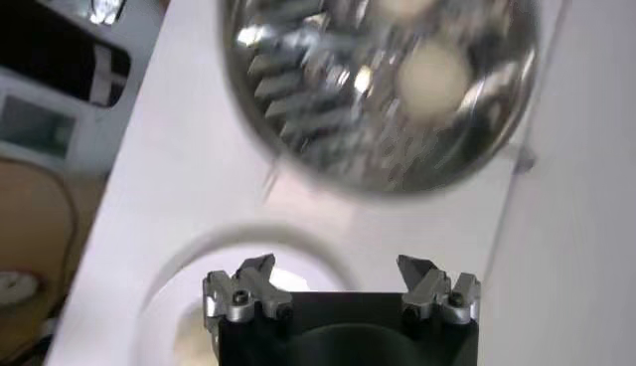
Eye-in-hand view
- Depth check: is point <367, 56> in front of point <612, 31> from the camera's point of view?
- Yes.
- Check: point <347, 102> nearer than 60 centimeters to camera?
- Yes.
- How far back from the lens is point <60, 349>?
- 42.2 centimeters.
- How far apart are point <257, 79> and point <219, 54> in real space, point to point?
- 17.9 centimeters.
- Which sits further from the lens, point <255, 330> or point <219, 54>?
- Point <219, 54>.
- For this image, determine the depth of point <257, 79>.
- 32.0 centimeters.
